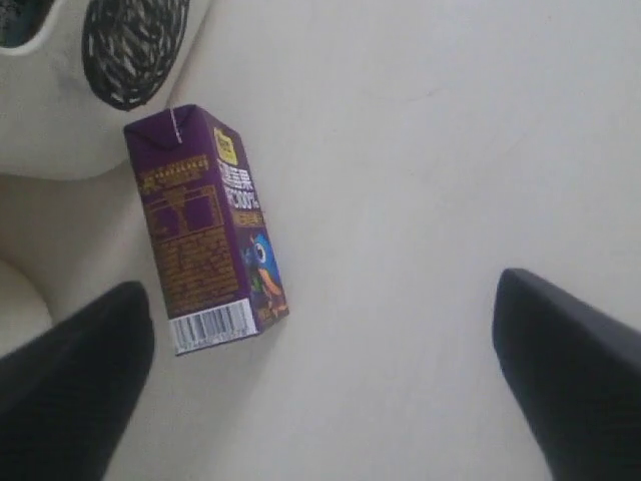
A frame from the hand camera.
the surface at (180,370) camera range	22cm
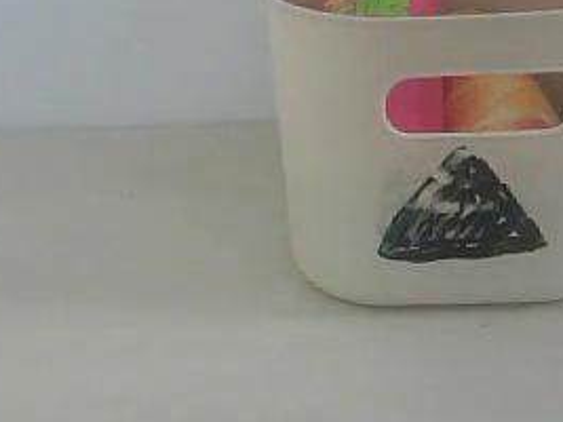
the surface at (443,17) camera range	41cm
